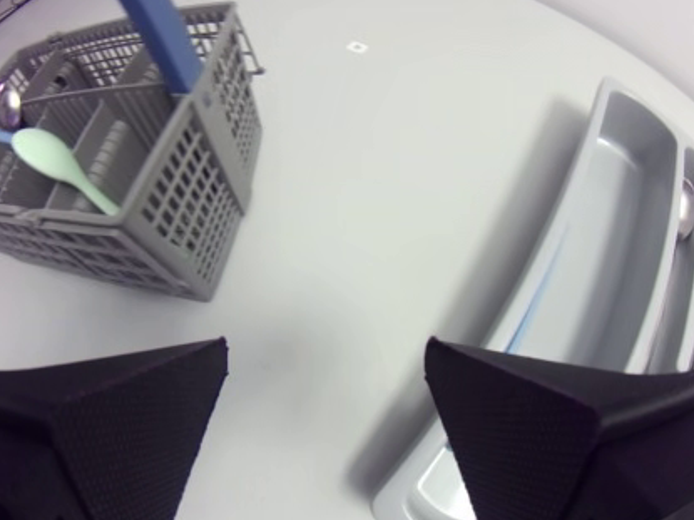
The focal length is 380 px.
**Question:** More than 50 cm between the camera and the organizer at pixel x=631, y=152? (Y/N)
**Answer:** N

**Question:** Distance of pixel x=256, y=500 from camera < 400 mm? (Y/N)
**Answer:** Y

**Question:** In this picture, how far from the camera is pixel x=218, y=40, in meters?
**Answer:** Approximately 0.161 m.

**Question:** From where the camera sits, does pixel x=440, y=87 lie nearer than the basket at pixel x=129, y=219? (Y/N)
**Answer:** N

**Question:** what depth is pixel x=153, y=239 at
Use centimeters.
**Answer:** Approximately 14.4 cm.

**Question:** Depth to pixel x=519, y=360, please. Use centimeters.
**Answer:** It's about 7.4 cm away.

